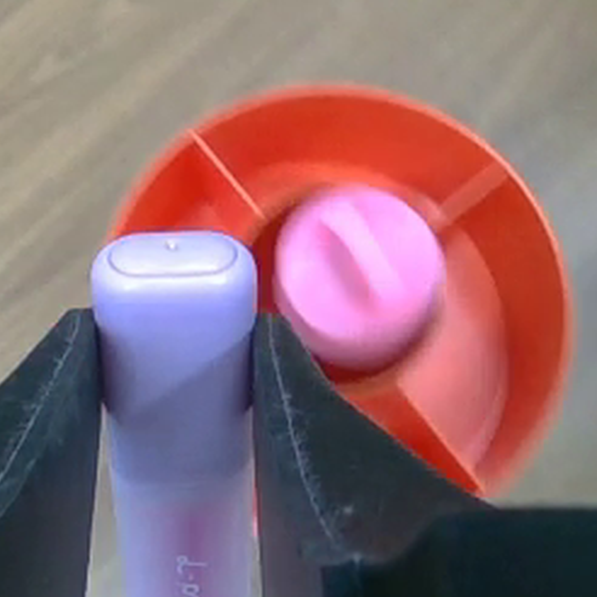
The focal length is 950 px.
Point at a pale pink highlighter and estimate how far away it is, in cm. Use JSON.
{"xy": [355, 256], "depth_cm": 24.1}
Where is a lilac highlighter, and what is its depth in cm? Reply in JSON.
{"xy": [173, 292], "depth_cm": 13.3}
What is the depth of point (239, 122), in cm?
32.8
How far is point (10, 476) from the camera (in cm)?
8.5
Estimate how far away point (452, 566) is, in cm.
3.5
